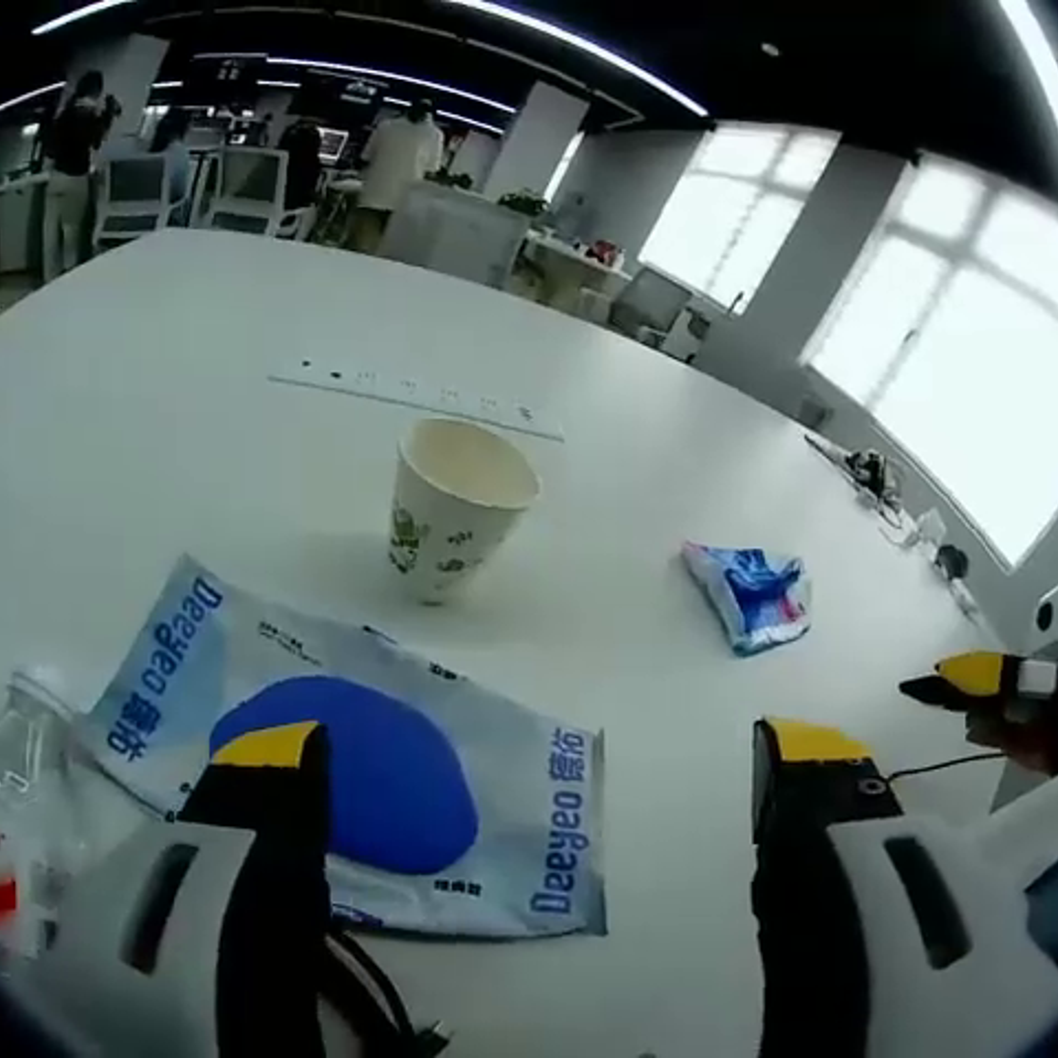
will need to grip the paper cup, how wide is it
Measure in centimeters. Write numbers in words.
Six centimetres

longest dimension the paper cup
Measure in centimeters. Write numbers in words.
Nine centimetres

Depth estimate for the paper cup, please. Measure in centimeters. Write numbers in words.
Twenty centimetres

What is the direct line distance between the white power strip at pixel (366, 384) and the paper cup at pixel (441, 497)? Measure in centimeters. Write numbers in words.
Twenty-six centimetres

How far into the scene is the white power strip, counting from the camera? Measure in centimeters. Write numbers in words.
Thirty-nine centimetres

